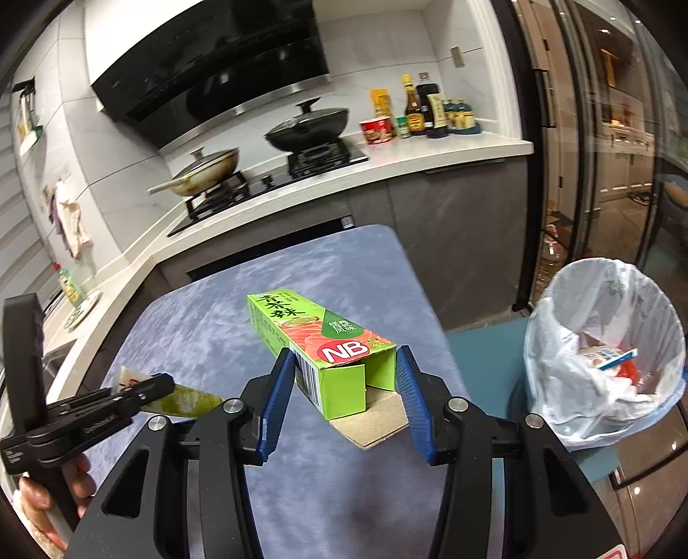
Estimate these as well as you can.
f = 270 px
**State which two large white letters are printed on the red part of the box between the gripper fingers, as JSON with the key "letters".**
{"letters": "NB"}

**Estimate how far from the lens the point near 481,348 is.**
52.4cm

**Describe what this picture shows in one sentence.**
A black gripper with blue-padded fingers is around an open green and red box above a mottled blue-grey table in a kitchen, with a stove and counter behind and a lined trash bin to the right.

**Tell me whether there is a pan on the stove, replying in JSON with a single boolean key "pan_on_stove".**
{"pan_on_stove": true}

